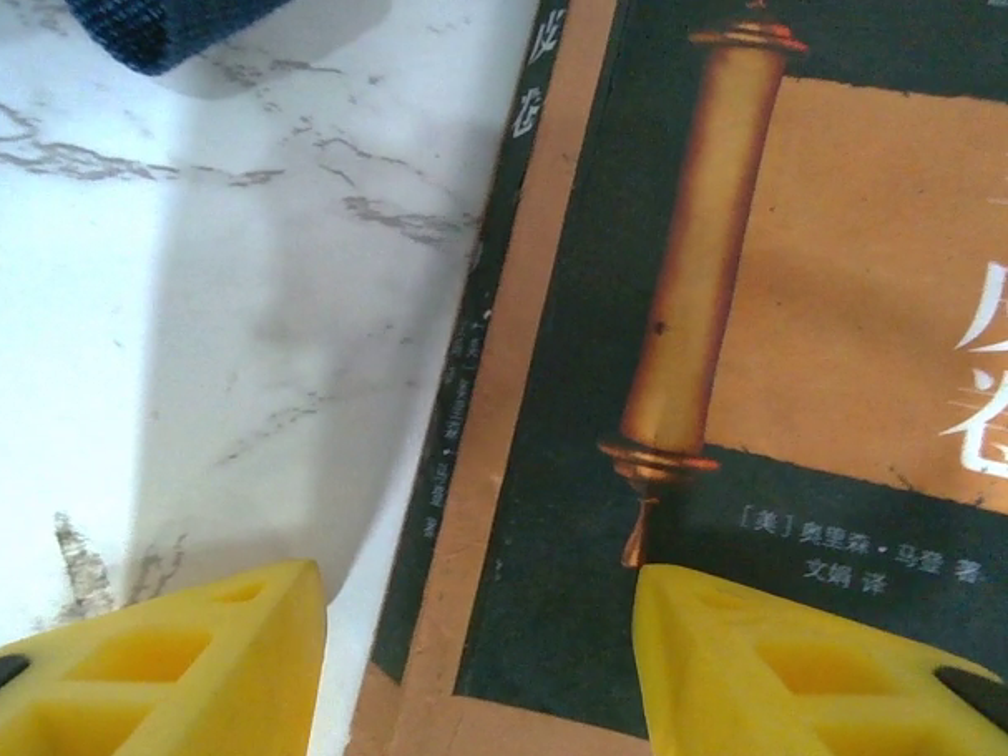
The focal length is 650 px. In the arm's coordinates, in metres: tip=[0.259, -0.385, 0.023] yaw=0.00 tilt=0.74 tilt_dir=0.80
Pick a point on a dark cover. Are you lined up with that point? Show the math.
Dark cover: at (726, 331)
Going straight down, the gripper lands at: (480, 596)
Offset right in the image: about 0.036 m
Offset up in the image: about 0.040 m
Image right, in the arm's axes = (cos(yaw), sin(yaw)) = (cos(0.00), sin(0.00)) = (1.000, 0.000)
Image up, in the arm's axes = (-sin(yaw), cos(yaw)) = (0.000, 1.000)
Move = offset right * image right + offset up * image up = 0.036 * (1.000, 0.000) + 0.040 * (0.000, 1.000) = (0.036, 0.040) m
Target = tip + move = (0.259, -0.385) + (0.036, 0.040) = (0.295, -0.345) m
Length of the move = sqrt(0.036^2 + 0.040^2) = 0.054 m
Lined up (within 0.02 m)? 0.054 >= 0.02, so no
